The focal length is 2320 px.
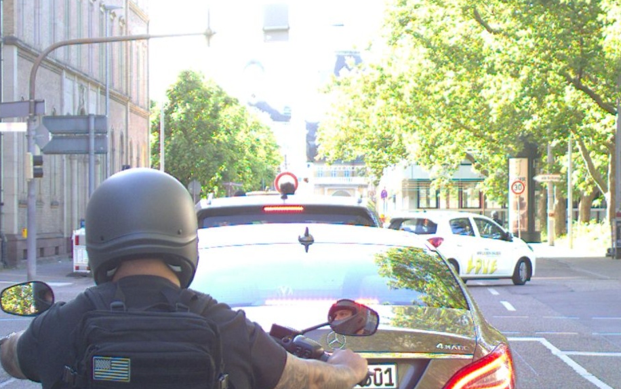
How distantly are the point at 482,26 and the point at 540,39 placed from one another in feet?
23.2

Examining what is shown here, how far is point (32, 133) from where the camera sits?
200 ft

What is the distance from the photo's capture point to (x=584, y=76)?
73.1m

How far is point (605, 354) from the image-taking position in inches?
969

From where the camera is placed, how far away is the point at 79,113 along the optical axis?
6496 cm

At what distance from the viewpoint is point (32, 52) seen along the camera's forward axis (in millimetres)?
60974

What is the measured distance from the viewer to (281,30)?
171 ft

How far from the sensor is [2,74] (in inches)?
2278

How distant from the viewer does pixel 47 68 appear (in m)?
63.9

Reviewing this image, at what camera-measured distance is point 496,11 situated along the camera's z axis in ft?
250

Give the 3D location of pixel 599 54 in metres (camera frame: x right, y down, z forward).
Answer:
(8.68, -4.17, 69.62)

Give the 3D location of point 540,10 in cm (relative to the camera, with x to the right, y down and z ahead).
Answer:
(699, -555, 7055)

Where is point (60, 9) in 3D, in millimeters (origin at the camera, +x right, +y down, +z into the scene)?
(-7161, -5274, 66893)
